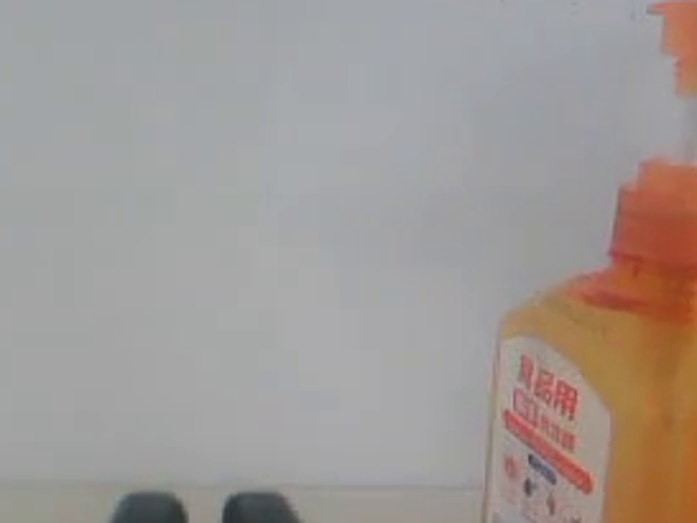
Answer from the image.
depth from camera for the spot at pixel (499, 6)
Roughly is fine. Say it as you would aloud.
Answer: sixty-five centimetres
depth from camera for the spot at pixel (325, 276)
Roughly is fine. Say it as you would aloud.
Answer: sixty-eight centimetres
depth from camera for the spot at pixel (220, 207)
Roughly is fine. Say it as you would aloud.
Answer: sixty-six centimetres
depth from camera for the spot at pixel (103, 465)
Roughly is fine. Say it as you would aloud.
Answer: sixty-nine centimetres
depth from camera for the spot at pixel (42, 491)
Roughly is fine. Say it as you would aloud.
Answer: sixty-eight centimetres
